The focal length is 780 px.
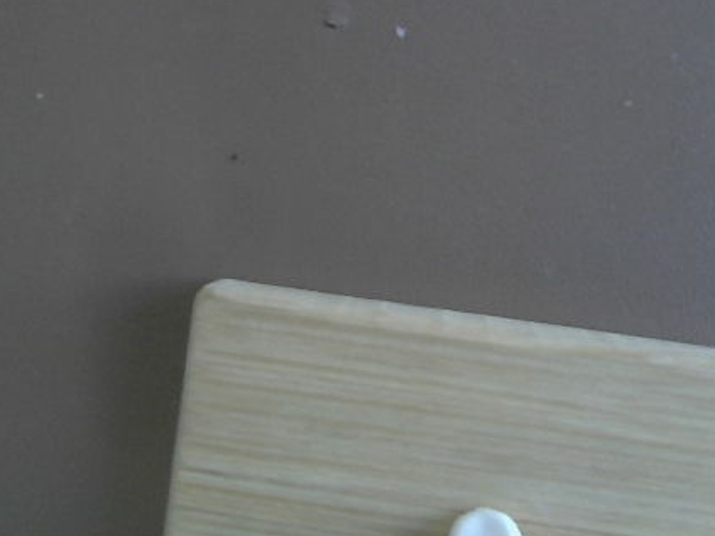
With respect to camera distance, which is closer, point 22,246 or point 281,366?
point 281,366

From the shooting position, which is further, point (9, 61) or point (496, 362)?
point (9, 61)

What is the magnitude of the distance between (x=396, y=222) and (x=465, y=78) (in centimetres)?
3.8

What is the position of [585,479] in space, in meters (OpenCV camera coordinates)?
(0.050, 0.046, 0.169)

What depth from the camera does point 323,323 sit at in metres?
0.172

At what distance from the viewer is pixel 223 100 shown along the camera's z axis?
188mm

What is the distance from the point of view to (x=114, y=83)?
0.190 metres

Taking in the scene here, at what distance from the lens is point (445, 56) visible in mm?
182

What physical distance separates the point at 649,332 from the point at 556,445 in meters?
0.037

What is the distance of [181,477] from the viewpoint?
17.8 cm

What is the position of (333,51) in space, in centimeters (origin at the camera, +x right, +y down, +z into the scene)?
(-0.6, -5.1, 18.4)

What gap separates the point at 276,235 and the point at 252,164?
1.8 cm

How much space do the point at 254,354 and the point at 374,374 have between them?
27 millimetres

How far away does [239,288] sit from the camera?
177 millimetres

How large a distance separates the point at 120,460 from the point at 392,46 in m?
0.121

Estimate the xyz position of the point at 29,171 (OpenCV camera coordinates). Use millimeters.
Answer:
(-80, -24, 194)

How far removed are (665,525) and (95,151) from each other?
6.17 inches

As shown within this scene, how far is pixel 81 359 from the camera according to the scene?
0.646 ft

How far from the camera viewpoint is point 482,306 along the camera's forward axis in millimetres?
186

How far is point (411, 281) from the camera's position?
0.613 ft
